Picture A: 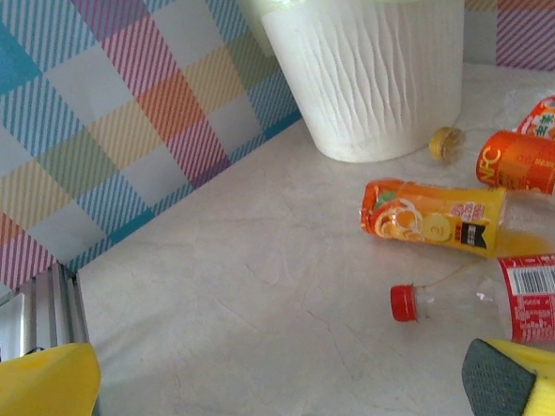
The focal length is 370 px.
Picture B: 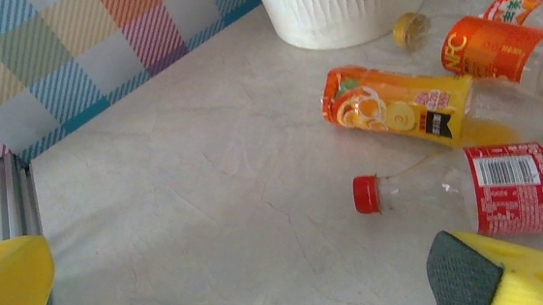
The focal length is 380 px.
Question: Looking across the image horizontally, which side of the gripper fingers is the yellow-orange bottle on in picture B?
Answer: Right

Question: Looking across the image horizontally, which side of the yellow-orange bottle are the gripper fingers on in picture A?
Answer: Left

